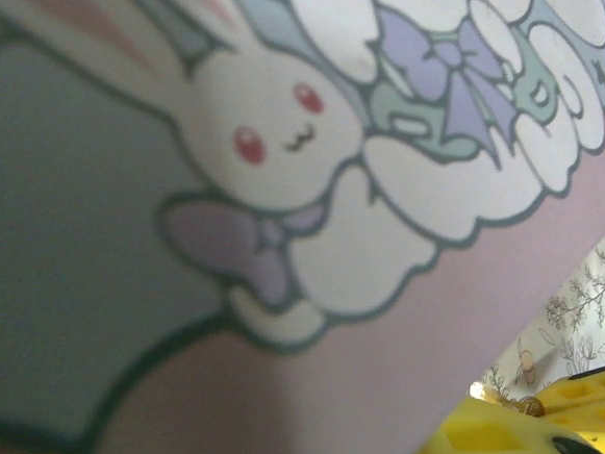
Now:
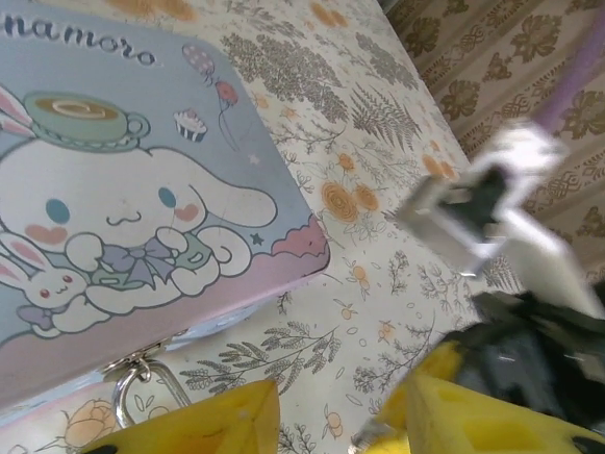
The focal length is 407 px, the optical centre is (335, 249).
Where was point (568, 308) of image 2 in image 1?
out of view
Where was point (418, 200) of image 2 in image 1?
out of view
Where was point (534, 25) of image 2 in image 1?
out of view
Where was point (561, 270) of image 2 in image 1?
out of view
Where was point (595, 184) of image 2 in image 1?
out of view
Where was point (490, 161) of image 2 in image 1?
out of view
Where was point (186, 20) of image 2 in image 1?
out of view
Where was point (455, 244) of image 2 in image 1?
out of view
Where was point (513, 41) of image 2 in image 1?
out of view
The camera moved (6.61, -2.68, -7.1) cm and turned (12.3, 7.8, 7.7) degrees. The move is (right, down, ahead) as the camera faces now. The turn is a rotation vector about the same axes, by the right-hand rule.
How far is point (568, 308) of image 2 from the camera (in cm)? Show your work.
In image 1: out of view, so can't triangulate
Estimated depth ≈ 14.5 cm
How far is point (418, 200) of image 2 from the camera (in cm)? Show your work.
In image 1: out of view, so can't triangulate
Estimated depth ≈ 15.2 cm
